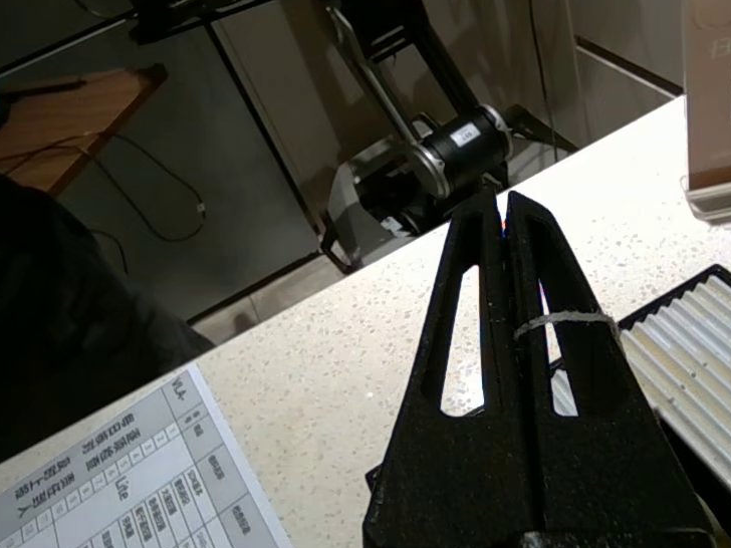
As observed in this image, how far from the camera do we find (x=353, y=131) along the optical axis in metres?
1.786

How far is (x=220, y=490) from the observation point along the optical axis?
1.314 feet

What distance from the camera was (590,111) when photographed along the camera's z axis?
1.434 m

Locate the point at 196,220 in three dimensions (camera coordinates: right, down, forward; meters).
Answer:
(-0.434, -0.143, 1.782)

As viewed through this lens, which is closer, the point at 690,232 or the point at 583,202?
the point at 690,232

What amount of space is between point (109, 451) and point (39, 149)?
672 mm

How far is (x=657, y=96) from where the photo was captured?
1.179 meters

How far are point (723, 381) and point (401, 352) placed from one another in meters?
0.260

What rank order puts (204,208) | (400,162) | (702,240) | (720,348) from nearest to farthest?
(720,348)
(702,240)
(400,162)
(204,208)

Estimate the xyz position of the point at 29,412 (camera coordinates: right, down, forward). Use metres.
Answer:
(-0.280, 0.116, 0.597)

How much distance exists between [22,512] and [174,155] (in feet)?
4.331

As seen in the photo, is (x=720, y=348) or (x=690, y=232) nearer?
(x=720, y=348)

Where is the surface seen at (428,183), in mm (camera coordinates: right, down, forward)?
(123, -174, 1244)

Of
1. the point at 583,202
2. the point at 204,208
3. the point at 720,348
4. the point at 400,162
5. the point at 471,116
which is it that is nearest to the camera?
the point at 720,348

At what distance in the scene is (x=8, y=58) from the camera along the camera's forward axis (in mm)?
1367

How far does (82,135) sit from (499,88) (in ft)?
3.930

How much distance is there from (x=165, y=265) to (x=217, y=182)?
10.83 inches

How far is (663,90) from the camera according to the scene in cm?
115.5

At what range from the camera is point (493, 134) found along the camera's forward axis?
1.208 metres

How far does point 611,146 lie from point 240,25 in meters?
1.247

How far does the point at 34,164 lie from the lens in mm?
958

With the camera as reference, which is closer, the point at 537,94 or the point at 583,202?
the point at 583,202

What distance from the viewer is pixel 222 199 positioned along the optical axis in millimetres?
1777
